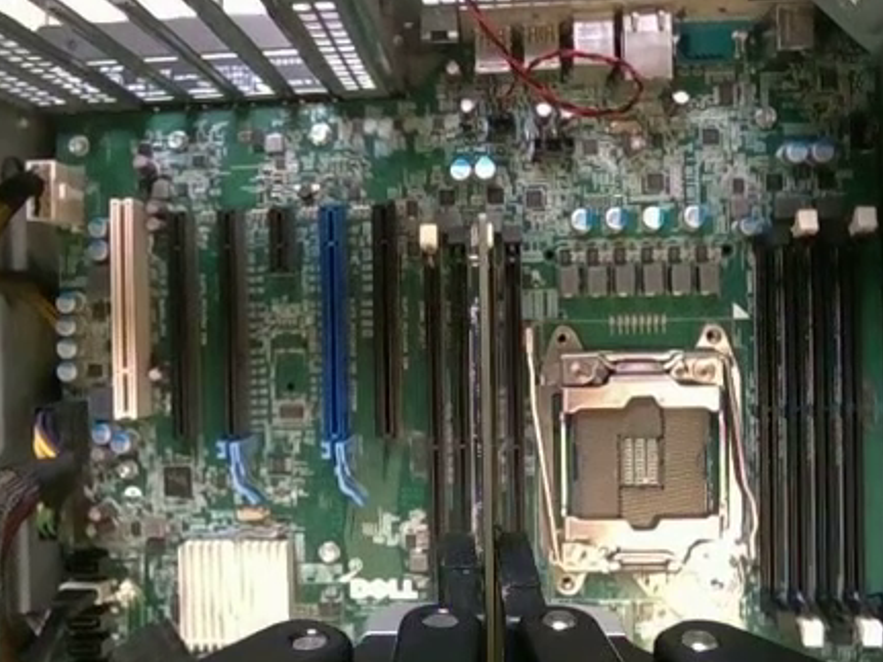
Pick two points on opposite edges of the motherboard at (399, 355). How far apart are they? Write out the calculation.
Real size ≈ 31.6 cm
Edge pixels: (61, 362), (882, 346)
Size in pixels = √((882 - 61)² + (362 - 346)²) = 821 px
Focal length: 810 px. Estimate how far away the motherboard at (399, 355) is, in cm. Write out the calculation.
Depth = focal length × real size / size in pixels = 810 × 31.6 / 821 = 31.2 cm
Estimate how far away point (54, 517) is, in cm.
29.8
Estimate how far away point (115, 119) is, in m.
0.326
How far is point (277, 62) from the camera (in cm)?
27.5
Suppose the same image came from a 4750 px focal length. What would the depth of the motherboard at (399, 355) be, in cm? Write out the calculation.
Depth = focal length × real size / size in pixels = 4750 × 31.6 / 821 = 182.8 cm
